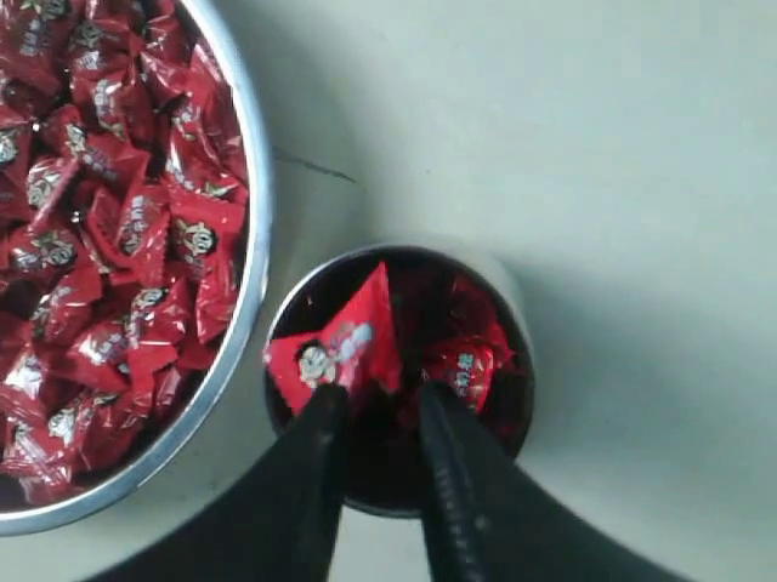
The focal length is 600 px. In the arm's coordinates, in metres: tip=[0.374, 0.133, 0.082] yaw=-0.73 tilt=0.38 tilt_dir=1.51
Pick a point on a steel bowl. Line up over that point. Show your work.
Steel bowl: at (20, 520)
Where the gripper would land: (444, 337)
Error right in the image ≈ -0.142 m
Error up in the image ≈ -0.066 m
Image right, in the arm's axes = (cos(yaw), sin(yaw)) = (cos(-0.73), sin(-0.73)) = (0.745, -0.667)
Image up, in the arm's axes = (-sin(yaw), cos(yaw)) = (0.667, 0.745)
Move = error right * image right + error up * image up = -0.142 * (0.745, -0.667) + (-0.066) * (0.667, 0.745) = (-0.150, 0.046) m
New position = tip + move = (0.374, 0.133) + (-0.150, 0.046) = (0.224, 0.179) m
Distance to move = sqrt((-0.150)^2 + 0.046^2) = 0.157 m
Lined up before the move (within 0.02 m)? 0.157 >= 0.02, so no
